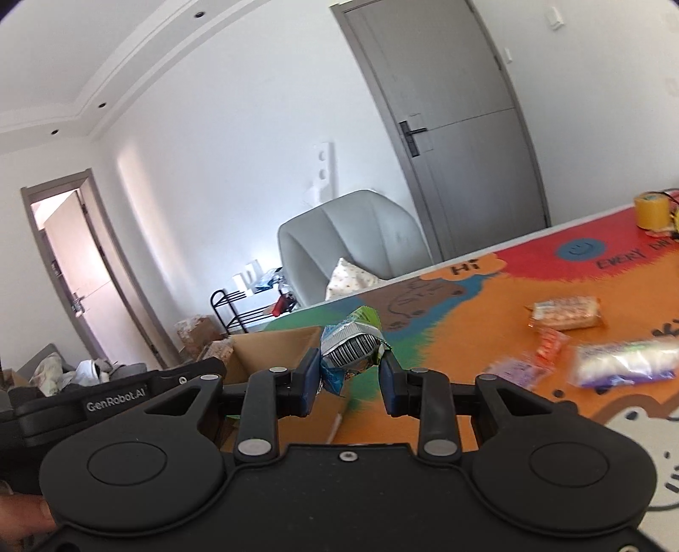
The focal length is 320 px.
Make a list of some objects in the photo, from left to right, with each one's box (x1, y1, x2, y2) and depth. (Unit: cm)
1. cardboard box: [175, 316, 222, 360], 237.3 cm
2. black metal rack: [210, 290, 295, 335], 243.4 cm
3. cardboard box: [221, 327, 349, 452], 38.0 cm
4. gray chair: [278, 190, 432, 306], 105.4 cm
5. white patterned pillow: [325, 258, 383, 301], 96.9 cm
6. gray door: [340, 0, 546, 259], 161.3 cm
7. purple plastic packet: [485, 358, 544, 389], 24.6 cm
8. packaged brown snack: [529, 296, 601, 331], 29.2 cm
9. red candy packet: [534, 328, 570, 371], 26.8 cm

